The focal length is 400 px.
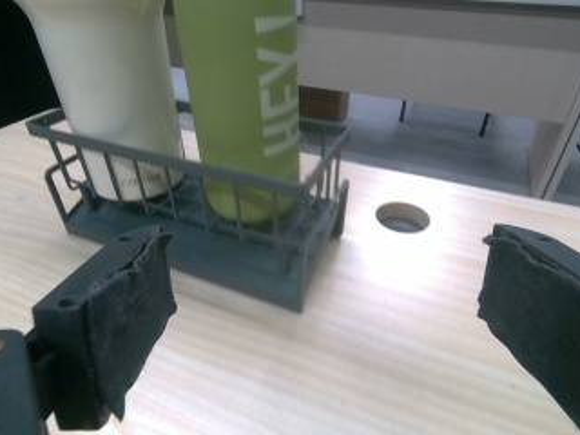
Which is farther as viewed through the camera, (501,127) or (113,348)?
(501,127)

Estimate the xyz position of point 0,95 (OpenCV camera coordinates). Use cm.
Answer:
(-91.8, -38.9, 124.0)

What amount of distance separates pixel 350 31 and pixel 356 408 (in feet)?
4.758

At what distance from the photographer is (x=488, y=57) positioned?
1295 millimetres

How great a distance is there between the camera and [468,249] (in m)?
0.335

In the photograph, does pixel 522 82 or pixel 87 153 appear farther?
pixel 522 82

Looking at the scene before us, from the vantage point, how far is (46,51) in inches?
9.98

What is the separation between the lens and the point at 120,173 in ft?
0.968

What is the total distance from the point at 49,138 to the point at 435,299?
30.6 cm

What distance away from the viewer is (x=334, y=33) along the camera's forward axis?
1.459 metres

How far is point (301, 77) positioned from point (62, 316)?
1667 millimetres

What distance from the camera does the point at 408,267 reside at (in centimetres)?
31.6

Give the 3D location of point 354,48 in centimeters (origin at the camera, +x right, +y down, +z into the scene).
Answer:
(23.8, -62.8, 145.8)

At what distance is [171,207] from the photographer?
0.322 meters

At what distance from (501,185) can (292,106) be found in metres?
1.638

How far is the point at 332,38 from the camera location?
147.3 centimetres

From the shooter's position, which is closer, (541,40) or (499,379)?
(499,379)

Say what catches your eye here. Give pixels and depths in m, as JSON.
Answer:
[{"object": "tumbler", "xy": [111, 82], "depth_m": 0.257}, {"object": "bottle", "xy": [245, 100], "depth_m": 0.225}]
